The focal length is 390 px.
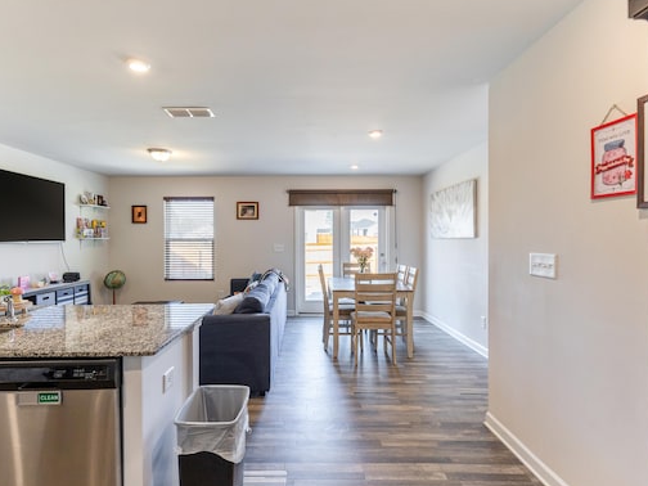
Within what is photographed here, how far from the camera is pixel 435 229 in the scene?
5982 mm

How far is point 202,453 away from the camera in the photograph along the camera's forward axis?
5.35ft

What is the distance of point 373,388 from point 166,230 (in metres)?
4.53

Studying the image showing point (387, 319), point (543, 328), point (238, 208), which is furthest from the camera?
point (238, 208)

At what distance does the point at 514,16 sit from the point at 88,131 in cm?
367

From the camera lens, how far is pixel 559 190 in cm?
207

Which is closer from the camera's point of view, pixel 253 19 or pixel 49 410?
pixel 49 410

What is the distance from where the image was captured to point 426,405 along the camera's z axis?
3.19m

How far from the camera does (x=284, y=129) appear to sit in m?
3.72

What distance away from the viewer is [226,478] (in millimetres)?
1650

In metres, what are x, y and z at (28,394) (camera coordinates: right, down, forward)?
(-1.13, 0.58, 1.42)

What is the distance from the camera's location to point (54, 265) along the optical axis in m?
4.95

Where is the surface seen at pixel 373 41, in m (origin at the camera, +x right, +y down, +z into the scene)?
(0.26, -1.09, 2.13)

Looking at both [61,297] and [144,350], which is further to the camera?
[61,297]

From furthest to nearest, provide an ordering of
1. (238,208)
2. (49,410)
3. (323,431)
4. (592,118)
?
(238,208)
(323,431)
(592,118)
(49,410)

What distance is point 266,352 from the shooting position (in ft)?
10.9

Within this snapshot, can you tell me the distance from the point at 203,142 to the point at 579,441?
3.92m

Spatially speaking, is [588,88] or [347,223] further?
[347,223]

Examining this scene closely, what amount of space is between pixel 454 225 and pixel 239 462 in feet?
13.8

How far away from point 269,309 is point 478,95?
8.17 ft

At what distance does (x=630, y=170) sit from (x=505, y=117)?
1.04 m

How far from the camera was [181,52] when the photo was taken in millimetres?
2164

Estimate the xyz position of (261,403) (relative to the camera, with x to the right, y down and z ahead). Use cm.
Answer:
(-52, 131, 318)
